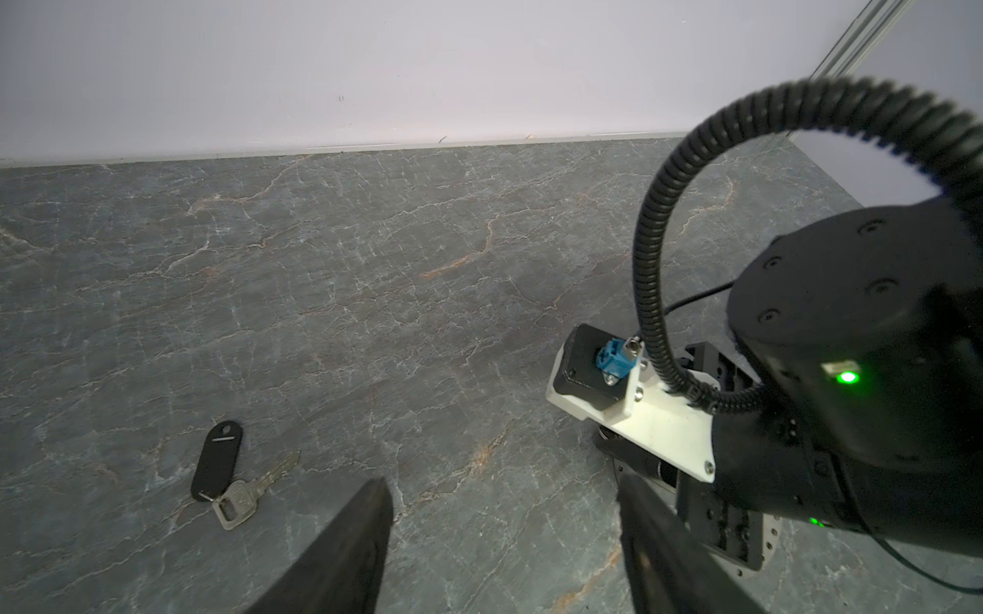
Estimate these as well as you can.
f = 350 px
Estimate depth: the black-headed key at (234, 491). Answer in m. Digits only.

0.228

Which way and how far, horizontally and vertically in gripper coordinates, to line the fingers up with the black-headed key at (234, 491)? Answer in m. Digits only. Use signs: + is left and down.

+0.172, +0.120

